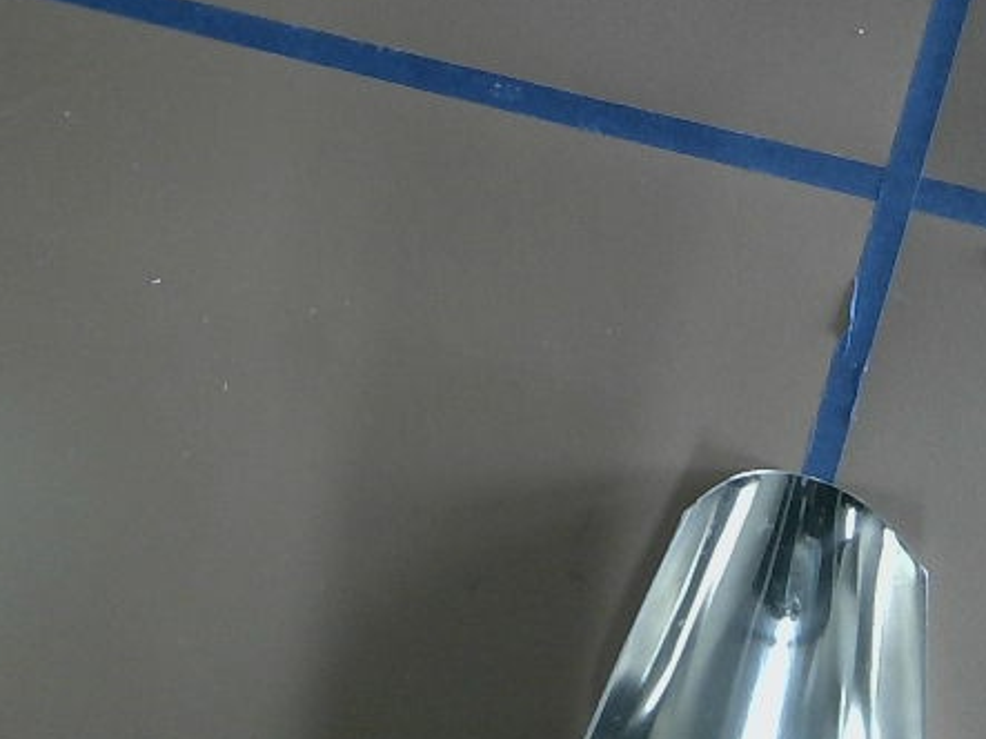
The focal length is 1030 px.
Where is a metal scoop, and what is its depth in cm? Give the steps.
Pixel: (755, 728)
Edge pixels: (617, 664), (922, 664)
Apparent size = 922 - 617 = 305 px
True size ≈ 8.8 cm
Distance from the camera = focal length · true size / apparent size = 1030 · 8.8 / 305 = 29.7 cm
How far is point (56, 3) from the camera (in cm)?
32.7
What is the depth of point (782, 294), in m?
0.308
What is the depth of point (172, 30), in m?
0.324
